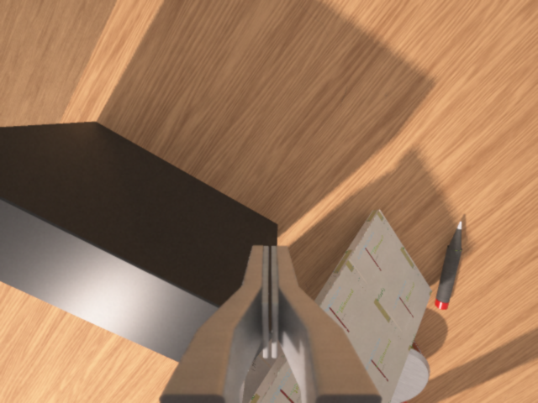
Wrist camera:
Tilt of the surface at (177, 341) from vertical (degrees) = 90°
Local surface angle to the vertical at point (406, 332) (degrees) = 46°
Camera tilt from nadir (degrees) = 19°
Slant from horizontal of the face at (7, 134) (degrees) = 90°
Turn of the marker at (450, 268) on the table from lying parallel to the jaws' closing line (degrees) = 89°
